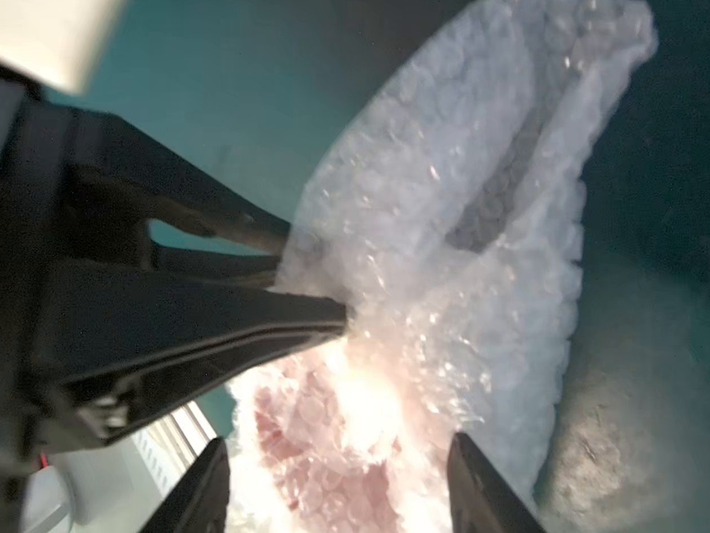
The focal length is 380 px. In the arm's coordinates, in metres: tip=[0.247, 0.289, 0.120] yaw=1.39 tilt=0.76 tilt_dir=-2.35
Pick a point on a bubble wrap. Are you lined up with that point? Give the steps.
Bubble wrap: at (399, 384)
Where the gripper would land if it went straight down: (392, 424)
Gap right in the image ≈ 0.002 m
Gap up in the image ≈ 0.013 m
Image right, in the arm's axes = (cos(yaw), sin(yaw)) = (cos(1.39), sin(1.39)) = (0.180, 0.984)
Image up, in the arm's axes = (-sin(yaw), cos(yaw)) = (-0.984, 0.180)
Move = gap right × image right + gap up × image up = 0.002 × (0.180, 0.984) + 0.013 × (-0.984, 0.180) = (-0.012, 0.004) m
New position = tip + move = (0.247, 0.289) + (-0.012, 0.004) = (0.235, 0.293) m
Length of the move = √((-0.012)² + 0.004²) = 0.013 m
Lined up (within 0.02 m)? 0.013 < 0.02, so yes
